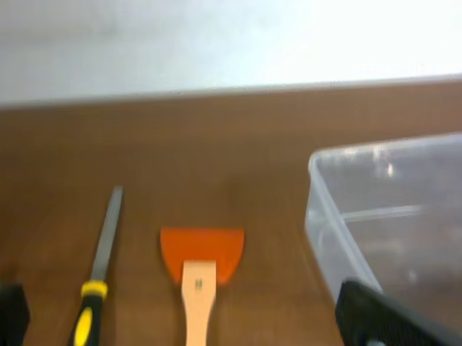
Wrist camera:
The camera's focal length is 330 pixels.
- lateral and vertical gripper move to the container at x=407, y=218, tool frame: 10 in to the right and 5 in down.
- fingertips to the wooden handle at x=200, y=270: 10 in.
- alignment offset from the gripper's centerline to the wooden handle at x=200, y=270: 1 in to the right and 6 in down.
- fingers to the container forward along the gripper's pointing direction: 10 in.
